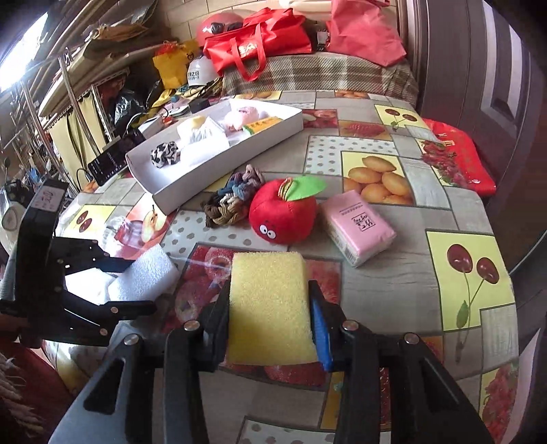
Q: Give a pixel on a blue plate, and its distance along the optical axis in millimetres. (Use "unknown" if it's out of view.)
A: unknown
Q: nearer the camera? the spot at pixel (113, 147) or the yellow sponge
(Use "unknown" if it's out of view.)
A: the yellow sponge
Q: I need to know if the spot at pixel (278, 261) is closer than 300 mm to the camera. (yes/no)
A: yes
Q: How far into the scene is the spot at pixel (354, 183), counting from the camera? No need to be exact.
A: 263 mm
